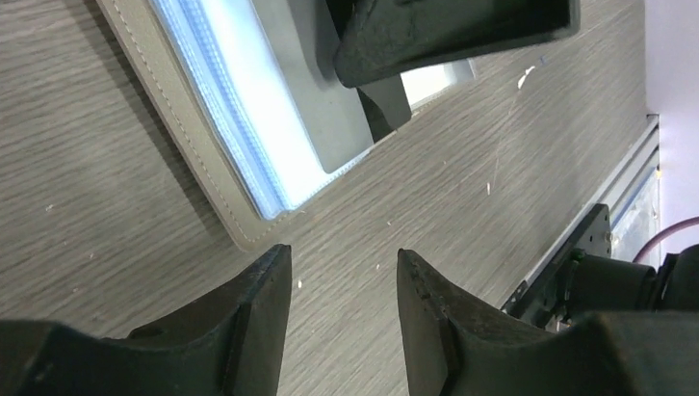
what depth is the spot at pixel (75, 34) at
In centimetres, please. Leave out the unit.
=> 12.4
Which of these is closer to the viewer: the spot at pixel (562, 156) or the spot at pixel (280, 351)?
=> spot at pixel (280, 351)
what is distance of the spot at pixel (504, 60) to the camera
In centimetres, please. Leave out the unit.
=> 28.2
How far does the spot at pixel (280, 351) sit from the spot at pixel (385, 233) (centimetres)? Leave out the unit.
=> 10.9
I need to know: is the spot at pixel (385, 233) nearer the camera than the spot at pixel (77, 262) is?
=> no
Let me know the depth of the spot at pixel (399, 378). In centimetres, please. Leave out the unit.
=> 24.1
